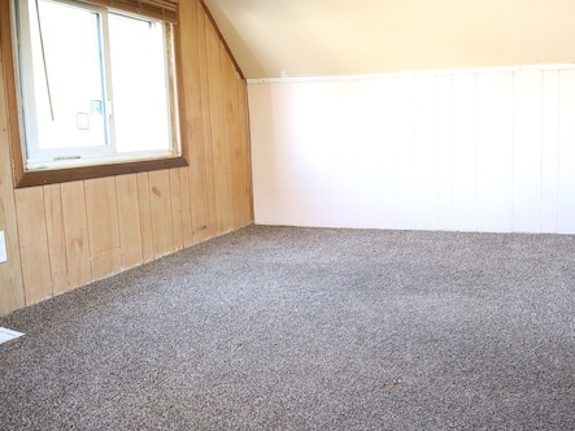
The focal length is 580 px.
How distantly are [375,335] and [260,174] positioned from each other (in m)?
2.58

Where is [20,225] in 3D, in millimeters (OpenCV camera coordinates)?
(-1159, 41, 2541)

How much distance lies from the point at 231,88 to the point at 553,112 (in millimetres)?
2227

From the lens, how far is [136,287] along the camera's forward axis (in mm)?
2833

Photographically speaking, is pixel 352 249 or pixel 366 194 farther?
pixel 366 194

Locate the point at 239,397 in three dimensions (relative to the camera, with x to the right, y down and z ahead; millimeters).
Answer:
(-135, 515, 1653)

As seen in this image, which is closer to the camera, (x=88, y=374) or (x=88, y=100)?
(x=88, y=374)

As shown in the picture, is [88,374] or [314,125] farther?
[314,125]

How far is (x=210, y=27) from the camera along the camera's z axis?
390cm

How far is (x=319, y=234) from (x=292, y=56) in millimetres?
1281

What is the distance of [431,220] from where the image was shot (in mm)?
4073

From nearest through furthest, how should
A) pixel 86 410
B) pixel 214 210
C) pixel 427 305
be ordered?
pixel 86 410 < pixel 427 305 < pixel 214 210

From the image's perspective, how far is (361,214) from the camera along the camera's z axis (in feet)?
14.0

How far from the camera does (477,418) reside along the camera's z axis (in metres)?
1.48

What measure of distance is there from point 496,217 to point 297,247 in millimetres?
1407

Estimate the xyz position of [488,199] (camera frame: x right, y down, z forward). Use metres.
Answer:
(1.38, -0.11, 3.91)

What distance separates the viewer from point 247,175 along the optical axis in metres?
4.46

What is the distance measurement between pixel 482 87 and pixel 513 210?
2.83 ft

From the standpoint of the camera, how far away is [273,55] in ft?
13.4

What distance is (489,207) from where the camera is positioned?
3.92m

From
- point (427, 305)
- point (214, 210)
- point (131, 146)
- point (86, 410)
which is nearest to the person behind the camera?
point (86, 410)

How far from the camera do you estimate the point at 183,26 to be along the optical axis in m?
3.60

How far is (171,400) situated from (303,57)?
9.67 feet
